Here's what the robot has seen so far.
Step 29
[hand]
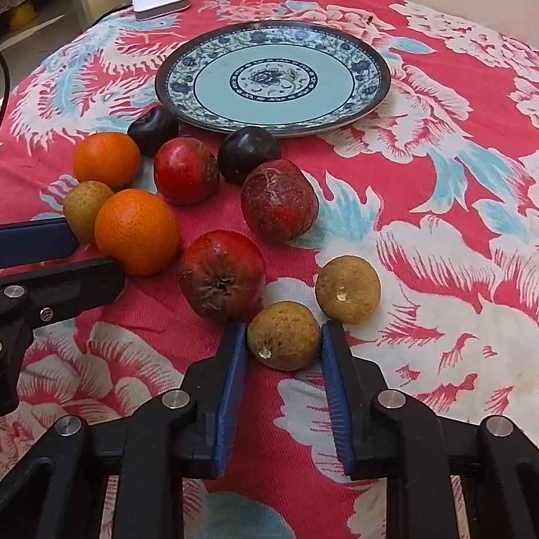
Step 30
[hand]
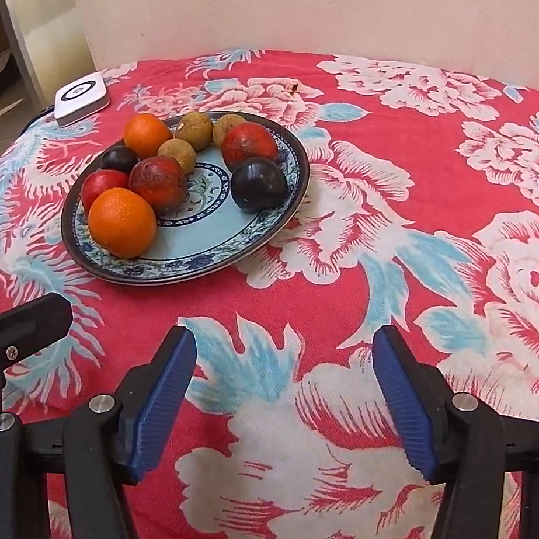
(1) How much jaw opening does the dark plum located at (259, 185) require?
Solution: 2.8 centimeters
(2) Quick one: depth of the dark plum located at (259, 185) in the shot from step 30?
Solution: 17.4 centimeters
